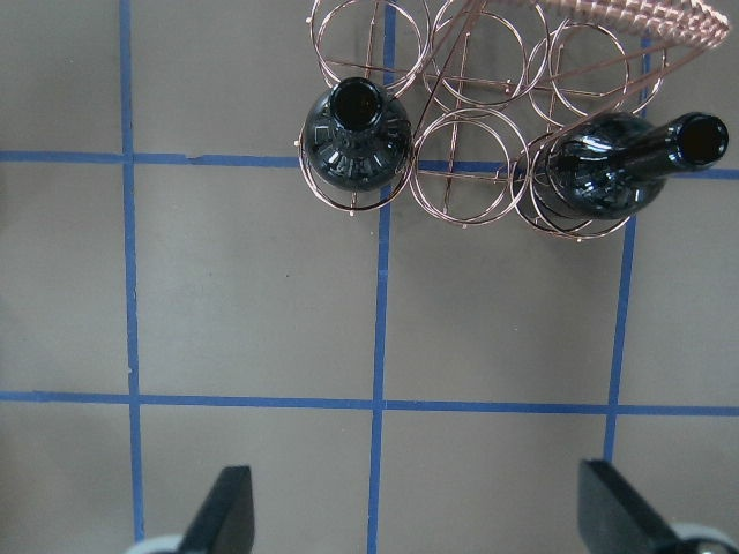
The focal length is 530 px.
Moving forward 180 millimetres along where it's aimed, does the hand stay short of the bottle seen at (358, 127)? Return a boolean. false
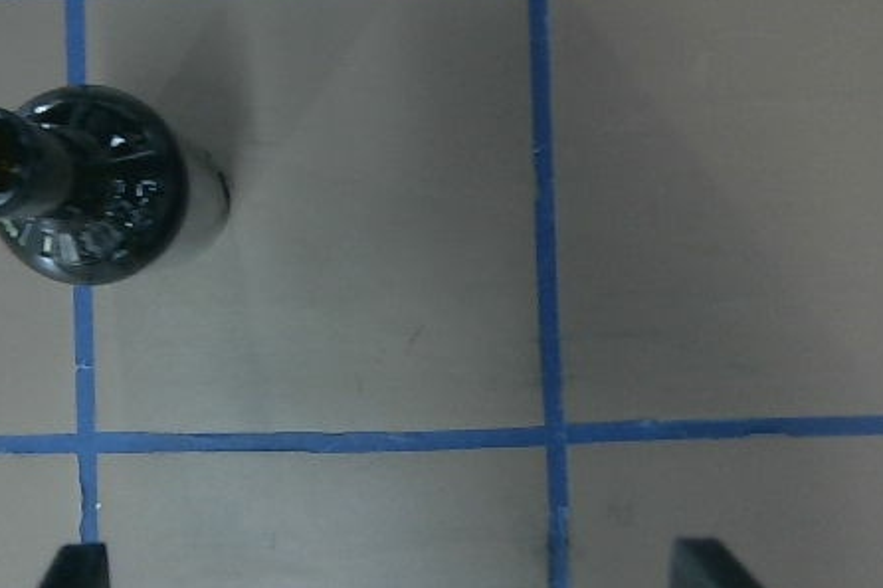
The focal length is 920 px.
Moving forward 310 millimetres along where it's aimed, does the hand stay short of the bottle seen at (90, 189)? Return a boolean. false
